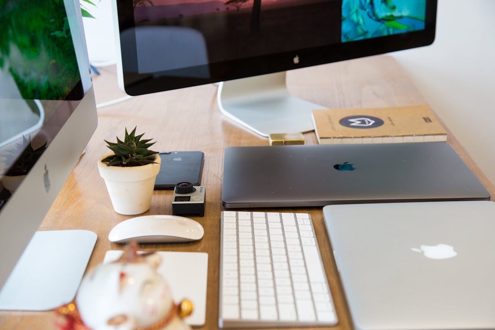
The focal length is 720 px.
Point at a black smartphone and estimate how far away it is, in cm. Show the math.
Location: (179, 168)
Edge pixels: (155, 181), (204, 158)
Size in pixels = √((204 − 155)² + (181 − 158)²) = 54 px
True size ≈ 7.4 cm
Depth = focal length × true size / size in pixels = 720 × 7.4 / 54 = 98.7 cm
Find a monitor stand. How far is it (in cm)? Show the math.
Location: (265, 104)
Edge pixels: (218, 92), (311, 118)
Size in pixels = √((311 − 218)² + (118 − 92)²) = 97 px
True size ≈ 16.1 cm
Depth = focal length × true size / size in pixels = 720 × 16.1 / 97 = 119.5 cm
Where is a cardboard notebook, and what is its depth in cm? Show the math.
Location: (377, 125)
Edge pixels: (314, 125), (441, 125)
Size in pixels = 441 − 314 = 127 px
True size ≈ 19.2 cm
Depth = focal length × true size / size in pixels = 720 × 19.2 / 127 = 108.9 cm
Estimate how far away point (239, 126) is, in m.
1.15
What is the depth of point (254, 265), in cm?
78.6
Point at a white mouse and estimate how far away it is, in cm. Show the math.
Location: (157, 230)
Edge pixels: (110, 231), (202, 228)
Size in pixels = √((202 − 110)² + (231 − 228)²) = 92 px
True size ≈ 10.7 cm
Depth = focal length × true size / size in pixels = 720 × 10.7 / 92 = 83.7 cm
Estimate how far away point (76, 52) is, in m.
0.93
